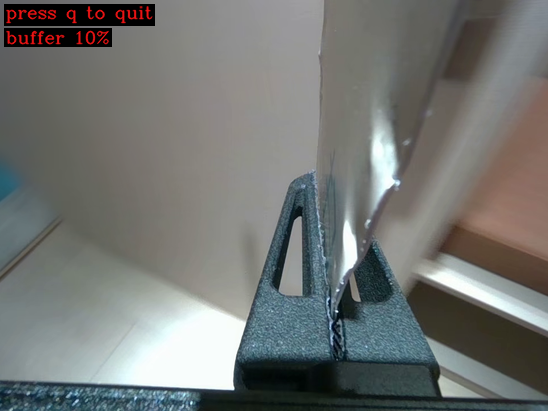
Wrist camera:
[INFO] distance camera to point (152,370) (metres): 0.943
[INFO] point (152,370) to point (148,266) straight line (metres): 0.269
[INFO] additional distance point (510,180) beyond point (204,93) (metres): 0.223
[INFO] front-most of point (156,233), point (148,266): point (156,233)
